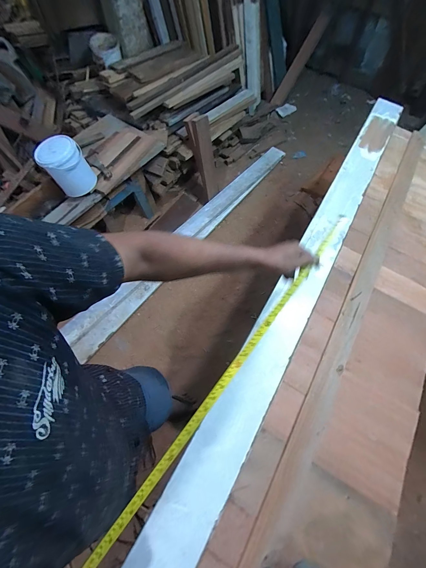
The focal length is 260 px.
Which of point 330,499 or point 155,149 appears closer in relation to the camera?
point 330,499

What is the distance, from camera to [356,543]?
56.5 centimetres

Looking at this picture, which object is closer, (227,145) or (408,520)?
(408,520)

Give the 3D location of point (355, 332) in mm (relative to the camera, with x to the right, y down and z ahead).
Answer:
(423, 144, 768)

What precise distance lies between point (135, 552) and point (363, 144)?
4.950ft

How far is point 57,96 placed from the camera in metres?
1.990

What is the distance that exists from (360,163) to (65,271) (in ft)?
3.918

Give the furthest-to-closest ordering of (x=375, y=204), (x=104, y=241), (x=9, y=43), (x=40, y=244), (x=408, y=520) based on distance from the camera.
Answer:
(x=9, y=43) > (x=408, y=520) > (x=375, y=204) > (x=104, y=241) > (x=40, y=244)

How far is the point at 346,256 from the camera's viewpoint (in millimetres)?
888

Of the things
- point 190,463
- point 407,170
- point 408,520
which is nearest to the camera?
point 190,463

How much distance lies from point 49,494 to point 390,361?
2.695ft

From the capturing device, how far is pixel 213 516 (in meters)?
0.540

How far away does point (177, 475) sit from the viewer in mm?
568

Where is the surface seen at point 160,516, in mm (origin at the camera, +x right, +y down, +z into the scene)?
(-109, 480, 535)

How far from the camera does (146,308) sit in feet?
5.214

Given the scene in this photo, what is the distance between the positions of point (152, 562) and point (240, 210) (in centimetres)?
183.3

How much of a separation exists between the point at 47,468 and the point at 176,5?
2777 millimetres

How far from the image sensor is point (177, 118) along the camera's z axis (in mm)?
1670

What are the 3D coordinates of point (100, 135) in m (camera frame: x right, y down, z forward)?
(-0.660, -0.872, 1.519)

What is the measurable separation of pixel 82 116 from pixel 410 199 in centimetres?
202.3

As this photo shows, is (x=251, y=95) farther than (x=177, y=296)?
Yes

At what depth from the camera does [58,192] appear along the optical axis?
1313 millimetres

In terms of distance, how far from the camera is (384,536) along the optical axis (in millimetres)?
573
